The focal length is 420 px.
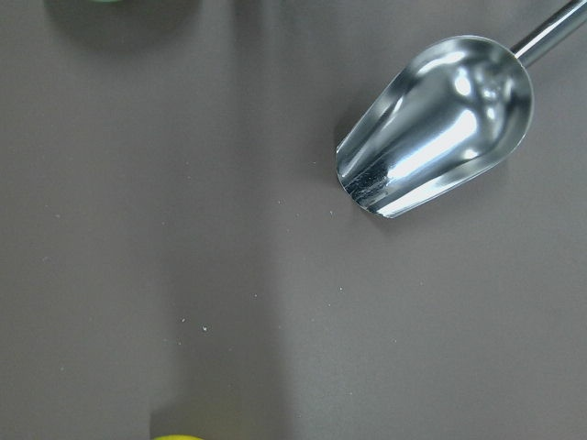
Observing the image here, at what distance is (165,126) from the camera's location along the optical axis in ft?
1.159

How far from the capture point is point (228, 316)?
35.4 cm

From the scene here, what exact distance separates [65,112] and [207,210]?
14.7cm

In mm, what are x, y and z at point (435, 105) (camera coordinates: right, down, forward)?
(105, -85, 318)

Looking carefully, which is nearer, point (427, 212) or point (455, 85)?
point (455, 85)

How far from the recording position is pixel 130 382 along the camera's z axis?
35.9 cm

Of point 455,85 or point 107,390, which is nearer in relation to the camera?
point 455,85

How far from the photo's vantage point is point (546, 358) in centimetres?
34.1

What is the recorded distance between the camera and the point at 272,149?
0.349 metres

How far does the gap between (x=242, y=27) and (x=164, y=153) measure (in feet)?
0.400

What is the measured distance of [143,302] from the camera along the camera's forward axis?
35.7 cm

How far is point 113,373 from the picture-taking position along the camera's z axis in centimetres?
35.9

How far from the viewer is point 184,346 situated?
35.6 centimetres

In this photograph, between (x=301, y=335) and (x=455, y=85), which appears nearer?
(x=455, y=85)

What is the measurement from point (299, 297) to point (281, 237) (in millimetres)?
52

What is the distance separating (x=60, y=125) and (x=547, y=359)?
0.445 meters

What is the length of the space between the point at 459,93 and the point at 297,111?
4.91 inches

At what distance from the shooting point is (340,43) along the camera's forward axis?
1.130 ft

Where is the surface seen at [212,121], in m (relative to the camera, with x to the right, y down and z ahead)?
(-0.068, -0.081, 0.351)

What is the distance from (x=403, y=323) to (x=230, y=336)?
5.62 inches

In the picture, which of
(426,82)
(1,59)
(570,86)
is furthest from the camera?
(1,59)

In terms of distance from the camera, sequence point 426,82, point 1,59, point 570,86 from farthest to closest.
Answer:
point 1,59 → point 570,86 → point 426,82

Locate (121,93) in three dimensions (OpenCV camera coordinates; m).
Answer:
(-0.145, -0.105, 0.355)
